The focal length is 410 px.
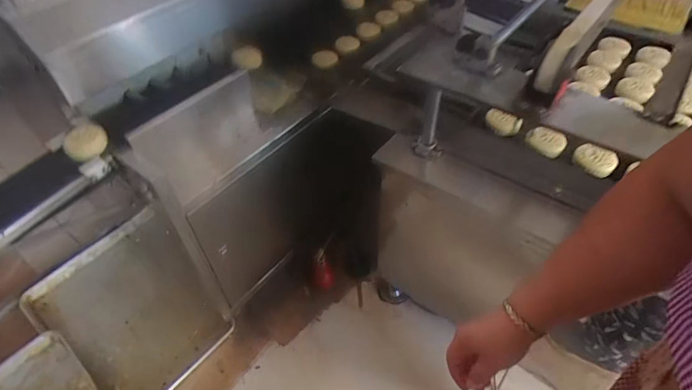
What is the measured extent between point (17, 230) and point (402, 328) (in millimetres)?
1013

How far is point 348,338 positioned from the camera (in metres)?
1.282

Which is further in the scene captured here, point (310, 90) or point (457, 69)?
point (310, 90)

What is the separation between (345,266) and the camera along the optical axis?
150.9 cm

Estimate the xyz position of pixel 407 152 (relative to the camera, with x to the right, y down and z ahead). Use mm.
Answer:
(134, -92, 895)

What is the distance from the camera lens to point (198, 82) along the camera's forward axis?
121.3 centimetres

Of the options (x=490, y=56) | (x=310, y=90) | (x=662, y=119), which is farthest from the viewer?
(x=310, y=90)

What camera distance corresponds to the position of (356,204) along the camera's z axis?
5.256 feet

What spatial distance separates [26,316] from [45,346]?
20.4 cm

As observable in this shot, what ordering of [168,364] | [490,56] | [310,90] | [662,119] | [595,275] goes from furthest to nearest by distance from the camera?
[168,364] → [310,90] → [490,56] → [662,119] → [595,275]

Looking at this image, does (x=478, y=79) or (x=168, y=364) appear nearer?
(x=478, y=79)

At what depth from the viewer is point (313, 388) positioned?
3.918 ft

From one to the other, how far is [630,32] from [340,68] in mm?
788

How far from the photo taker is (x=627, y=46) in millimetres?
1083

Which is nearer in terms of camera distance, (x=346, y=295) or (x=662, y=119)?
(x=662, y=119)

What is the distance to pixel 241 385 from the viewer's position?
46.26 inches

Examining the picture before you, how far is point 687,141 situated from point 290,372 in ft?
3.673

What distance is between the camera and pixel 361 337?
128.3 cm

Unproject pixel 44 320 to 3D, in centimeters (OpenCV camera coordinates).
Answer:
(-95.1, 39.5, 128.9)

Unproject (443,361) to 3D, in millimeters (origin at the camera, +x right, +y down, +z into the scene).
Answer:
(288, 491, 1210)

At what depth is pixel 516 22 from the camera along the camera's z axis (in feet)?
2.343

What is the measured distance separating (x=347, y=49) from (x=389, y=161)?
516 millimetres

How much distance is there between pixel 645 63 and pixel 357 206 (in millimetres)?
987
